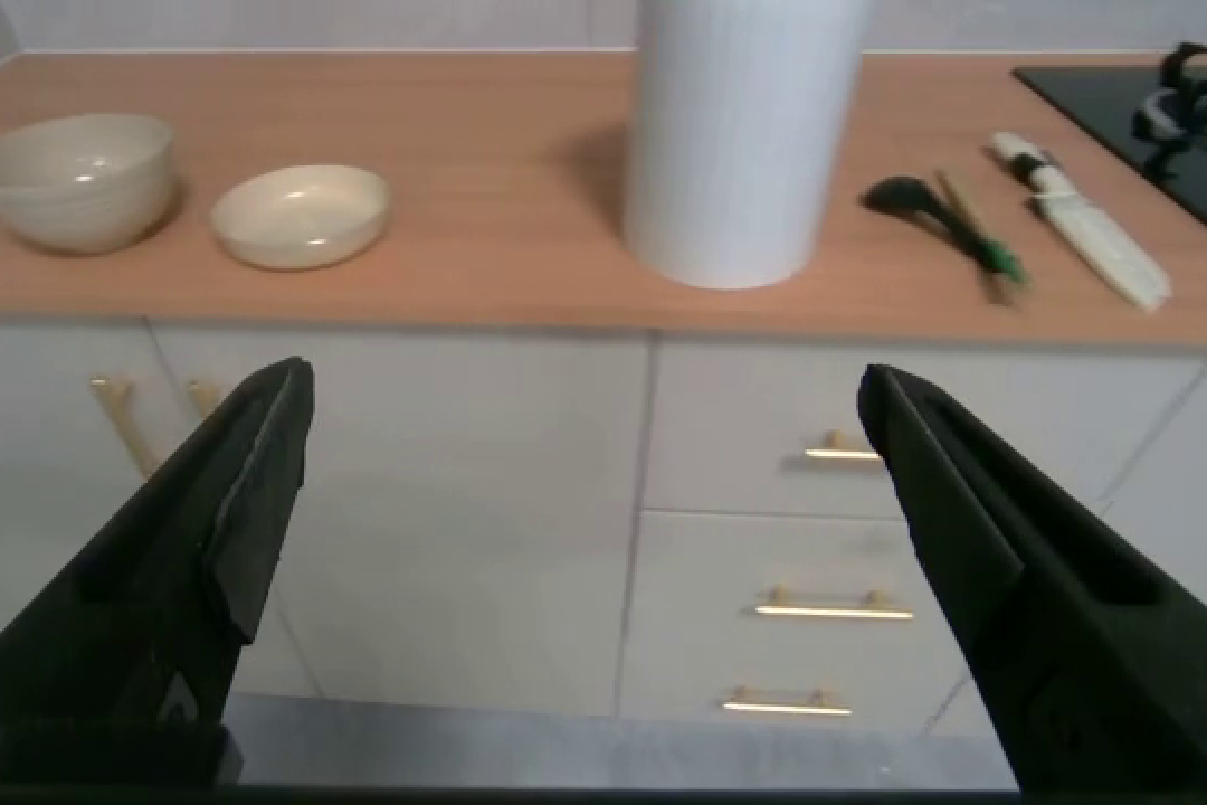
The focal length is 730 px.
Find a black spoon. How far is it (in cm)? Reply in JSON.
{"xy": [908, 200], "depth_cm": 57.1}
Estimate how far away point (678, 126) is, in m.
0.442
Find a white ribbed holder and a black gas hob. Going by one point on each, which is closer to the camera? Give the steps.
White ribbed holder: at (738, 135), depth ≈ 43.1 cm
Black gas hob: at (1190, 112), depth ≈ 70.3 cm
Depths: 43.1 < 70.3
Answer: white ribbed holder
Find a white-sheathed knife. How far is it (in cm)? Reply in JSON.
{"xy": [1076, 213], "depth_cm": 56.1}
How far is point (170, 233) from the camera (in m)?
0.573
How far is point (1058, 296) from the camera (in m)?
0.504
